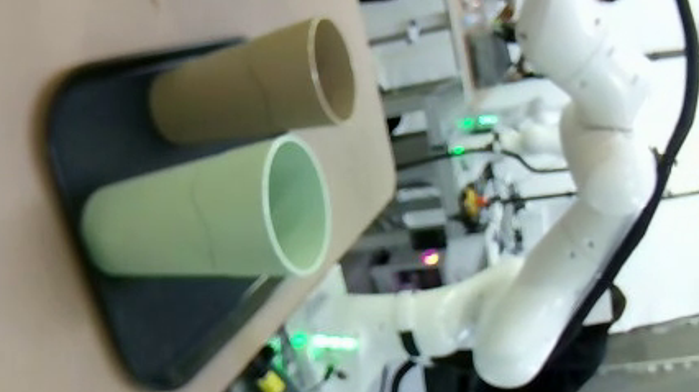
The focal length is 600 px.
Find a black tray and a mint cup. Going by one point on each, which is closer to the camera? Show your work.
Black tray: at (166, 322), depth ≈ 47.5 cm
Mint cup: at (240, 212), depth ≈ 33.1 cm
Compare the depths: 33.1 < 47.5
Closer: mint cup
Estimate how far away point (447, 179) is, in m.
2.23
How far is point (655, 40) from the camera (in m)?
3.37
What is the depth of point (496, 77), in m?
2.20
